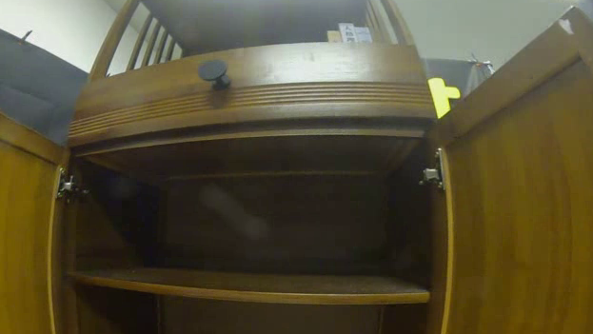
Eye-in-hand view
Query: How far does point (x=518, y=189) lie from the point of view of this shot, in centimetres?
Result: ~18.7 cm
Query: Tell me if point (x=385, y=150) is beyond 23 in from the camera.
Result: no
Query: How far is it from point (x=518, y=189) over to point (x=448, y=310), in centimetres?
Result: ~16.7 cm
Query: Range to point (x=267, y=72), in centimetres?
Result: ~40.2 cm
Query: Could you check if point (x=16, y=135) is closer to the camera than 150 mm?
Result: no
